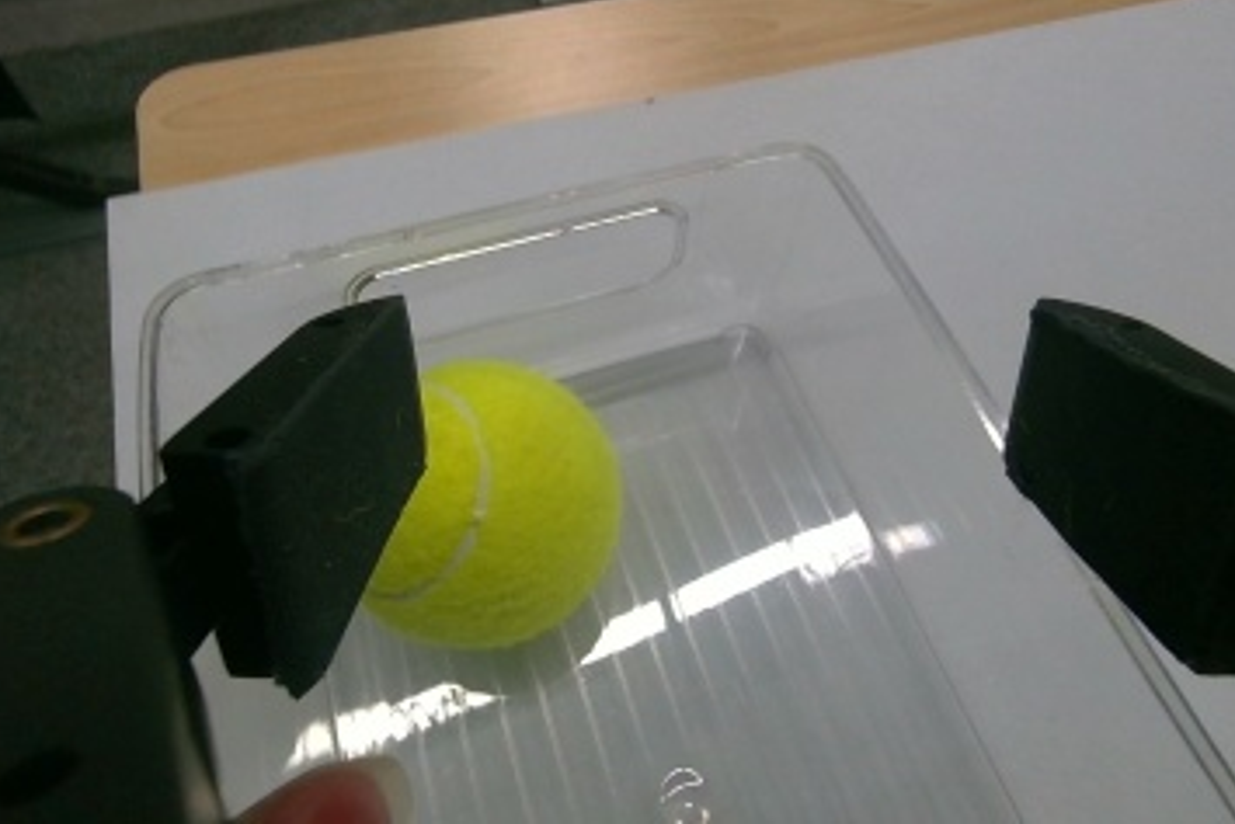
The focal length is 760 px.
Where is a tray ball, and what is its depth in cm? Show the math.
Location: (506, 509)
Edge pixels: (470, 649), (541, 373)
Size in the image = sqrt((541 - 470)^2 + (649 - 373)^2) = 285 px
Physical size: about 6.2 cm
Distance from the camera = focal length * physical size / size in the image = 760 * 6.2 / 285 = 16.5 cm
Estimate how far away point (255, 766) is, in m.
0.168
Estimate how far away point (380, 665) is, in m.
0.185
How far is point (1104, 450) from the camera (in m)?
0.084
